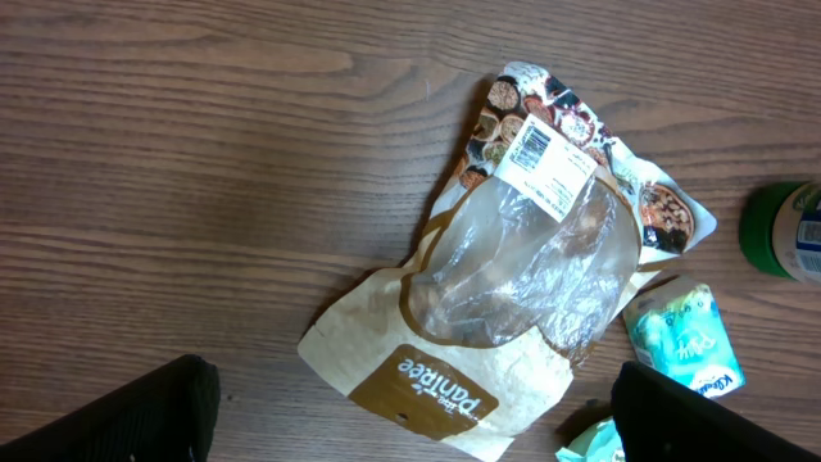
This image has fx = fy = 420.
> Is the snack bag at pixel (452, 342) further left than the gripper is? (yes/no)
No
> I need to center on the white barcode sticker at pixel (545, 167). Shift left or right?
Right
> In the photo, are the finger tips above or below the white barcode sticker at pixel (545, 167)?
Below
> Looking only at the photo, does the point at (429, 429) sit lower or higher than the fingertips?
Lower
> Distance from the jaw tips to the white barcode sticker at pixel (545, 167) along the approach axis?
14.3 cm
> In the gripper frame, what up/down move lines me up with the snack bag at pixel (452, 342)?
Down 7.9 cm
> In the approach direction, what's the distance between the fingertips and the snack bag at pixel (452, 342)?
10.4 cm
